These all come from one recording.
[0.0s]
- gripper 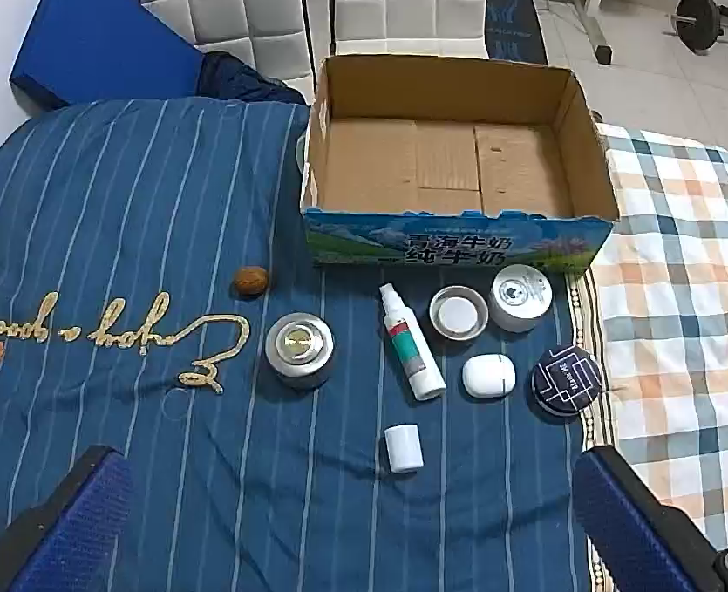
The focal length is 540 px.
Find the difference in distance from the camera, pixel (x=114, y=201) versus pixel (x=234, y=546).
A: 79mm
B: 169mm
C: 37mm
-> B
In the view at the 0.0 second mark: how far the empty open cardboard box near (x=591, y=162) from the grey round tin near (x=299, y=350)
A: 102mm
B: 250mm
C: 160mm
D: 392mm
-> D
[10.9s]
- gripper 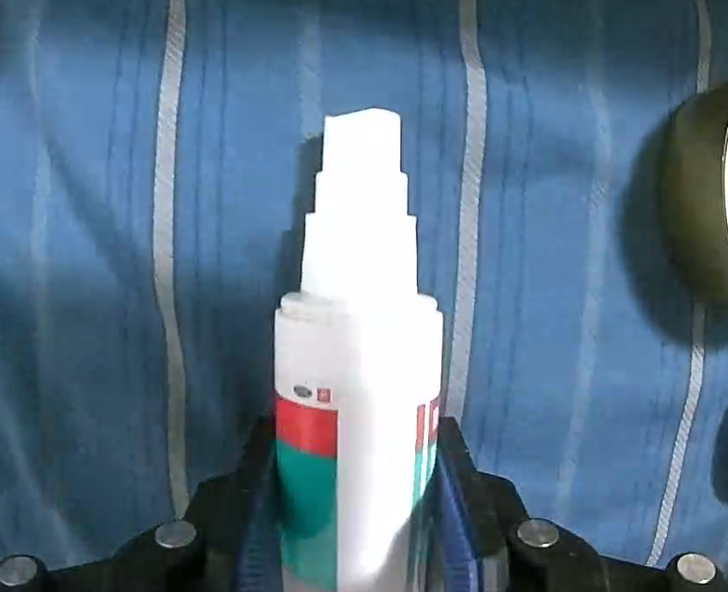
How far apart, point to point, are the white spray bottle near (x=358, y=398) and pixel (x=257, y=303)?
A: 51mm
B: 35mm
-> B
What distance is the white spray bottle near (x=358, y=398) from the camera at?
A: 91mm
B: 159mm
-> A
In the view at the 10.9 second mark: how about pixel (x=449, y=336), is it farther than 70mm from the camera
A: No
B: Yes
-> B
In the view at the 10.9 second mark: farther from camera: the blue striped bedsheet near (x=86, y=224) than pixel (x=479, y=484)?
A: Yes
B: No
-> A
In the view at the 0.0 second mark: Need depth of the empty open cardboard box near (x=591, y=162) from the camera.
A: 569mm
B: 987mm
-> A
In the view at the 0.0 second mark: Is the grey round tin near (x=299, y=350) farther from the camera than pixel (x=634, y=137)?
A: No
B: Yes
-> A
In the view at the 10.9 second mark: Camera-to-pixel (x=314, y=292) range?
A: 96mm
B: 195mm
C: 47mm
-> A
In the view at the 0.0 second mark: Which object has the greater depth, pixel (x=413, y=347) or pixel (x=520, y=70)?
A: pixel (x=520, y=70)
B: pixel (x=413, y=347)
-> A
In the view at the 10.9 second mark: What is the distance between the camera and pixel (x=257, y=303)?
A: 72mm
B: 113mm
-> B
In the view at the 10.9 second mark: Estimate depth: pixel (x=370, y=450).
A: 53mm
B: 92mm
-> B
